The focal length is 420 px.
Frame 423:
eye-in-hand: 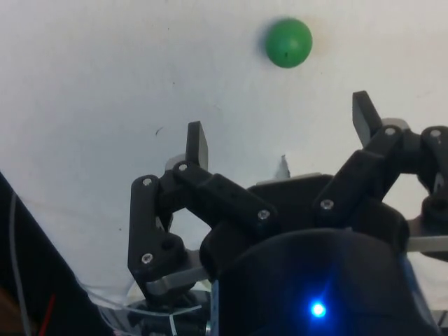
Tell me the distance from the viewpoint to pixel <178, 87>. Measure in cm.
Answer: ~46.1 cm
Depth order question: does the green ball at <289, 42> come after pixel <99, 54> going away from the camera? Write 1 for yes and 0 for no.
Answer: 0
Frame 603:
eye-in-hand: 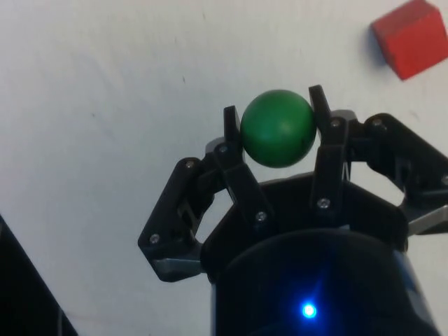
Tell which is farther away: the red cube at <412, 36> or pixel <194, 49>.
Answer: pixel <194, 49>
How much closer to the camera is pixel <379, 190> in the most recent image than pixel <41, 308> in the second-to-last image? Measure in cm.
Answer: 49.7 cm
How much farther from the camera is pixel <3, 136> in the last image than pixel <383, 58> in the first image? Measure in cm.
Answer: 7.6 cm
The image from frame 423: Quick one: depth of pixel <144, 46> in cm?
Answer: ~42.9 cm
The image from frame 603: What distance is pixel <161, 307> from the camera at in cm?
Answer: ~67.7 cm
